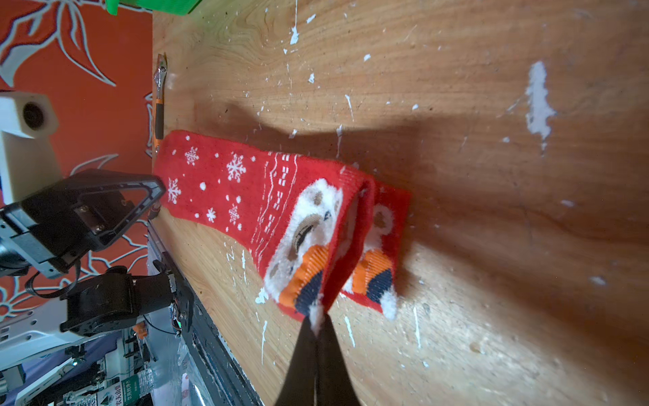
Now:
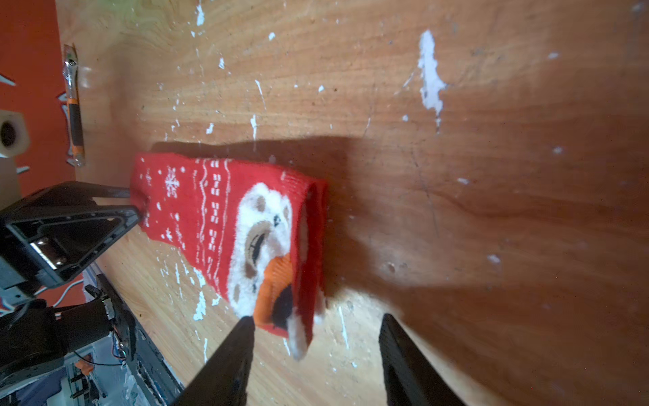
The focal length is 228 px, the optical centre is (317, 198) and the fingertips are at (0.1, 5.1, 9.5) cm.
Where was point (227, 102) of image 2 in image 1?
[313, 112]
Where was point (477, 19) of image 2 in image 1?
[598, 54]
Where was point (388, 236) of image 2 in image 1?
[476, 247]
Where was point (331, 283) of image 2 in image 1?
[407, 284]
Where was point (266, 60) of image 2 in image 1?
[359, 78]
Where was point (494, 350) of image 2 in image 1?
[590, 370]
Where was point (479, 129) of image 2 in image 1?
[590, 156]
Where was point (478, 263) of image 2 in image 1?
[579, 283]
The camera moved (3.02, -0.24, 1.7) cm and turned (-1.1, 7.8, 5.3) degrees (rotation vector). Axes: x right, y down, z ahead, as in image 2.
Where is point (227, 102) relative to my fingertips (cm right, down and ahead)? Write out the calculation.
Same point in image 1: (313, 112)
Lens distortion: small
Without the rotation = (313, 112) rotated by (1.1, -7.8, -5.3) degrees = (273, 108)
Disparity in x = 273 - 227 = 46 px
Pixels from centre = 273 - 317 = -44 px
Depth = (focal length * move right - pixels from centre * move ahead) / disparity = (228 * 3.02 - (-44) * 1.7) / 46 = (688.56 - (-74.8)) / 46 = 763.36 / 46 = 16.6 cm
Right of the camera ~ -6.6 cm
Down from the camera ~ -6.6 cm
From the fingertips = (right, down, depth) - fingertips = (-6.6, -6.6, 16.6) - (0.1, 5.1, 9.5) = (-6.7, -11.7, 7.1) cm
Between the fingers? no
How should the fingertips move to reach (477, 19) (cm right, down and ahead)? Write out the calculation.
Same point in image 1: (598, 54)
Lens distortion: small
Without the rotation = (598, 54) rotated by (1.1, -7.8, -5.3) degrees = (521, 47)
Disparity in x = 521 - 477 = 44 px
Pixels from centre = 521 - 317 = 204 px
Depth = (focal length * move right - pixels from centre * move ahead) / disparity = (228 * 3.02 - 204 * 1.7) / 44 = (688.56 - 346.8) / 44 = 341.76 / 44 = 7.8 cm
Right of the camera ~ 5.5 cm
Down from the camera ~ -5.7 cm
From the fingertips = (right, down, depth) - fingertips = (5.5, -5.7, 7.8) - (0.1, 5.1, 9.5) = (5.4, -10.8, -1.7) cm
Between the fingers? no
